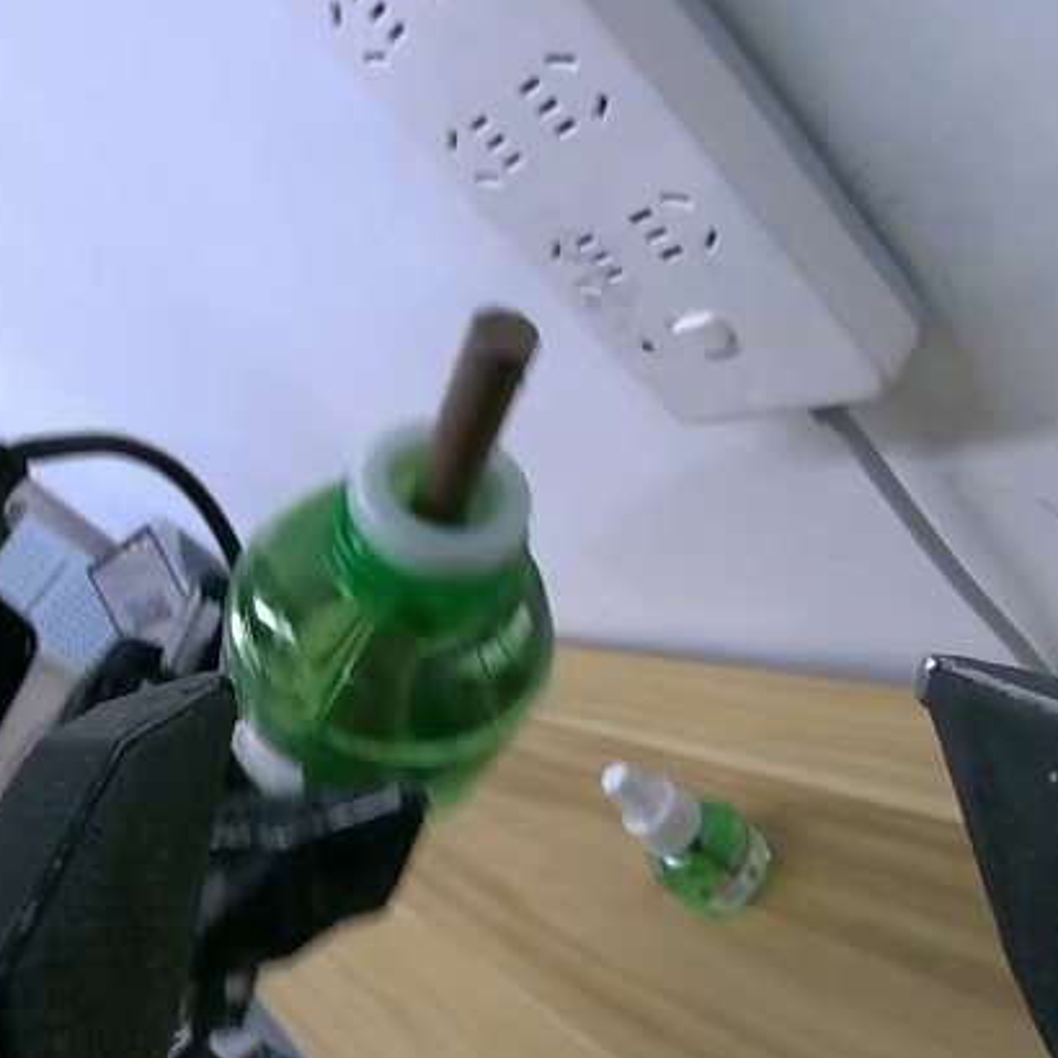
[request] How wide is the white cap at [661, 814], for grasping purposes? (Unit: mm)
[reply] Best guess: 26 millimeters.
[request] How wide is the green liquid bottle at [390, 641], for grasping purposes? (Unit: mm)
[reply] Best guess: 42 millimeters.
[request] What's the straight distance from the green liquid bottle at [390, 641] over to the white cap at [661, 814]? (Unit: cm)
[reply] I'd say 30.5 centimeters.
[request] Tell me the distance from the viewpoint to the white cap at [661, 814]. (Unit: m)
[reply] Its depth is about 0.405 meters.
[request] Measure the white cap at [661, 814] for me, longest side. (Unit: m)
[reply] 0.045 meters or so.
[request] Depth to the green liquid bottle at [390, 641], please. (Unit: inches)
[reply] Depth: 4.8 inches.
